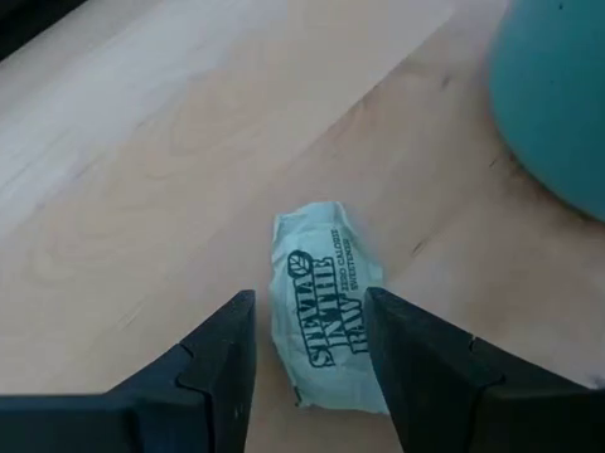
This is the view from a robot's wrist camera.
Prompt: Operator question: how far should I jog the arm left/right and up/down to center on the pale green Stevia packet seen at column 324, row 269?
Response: 3 mm to the right, 12 mm up.

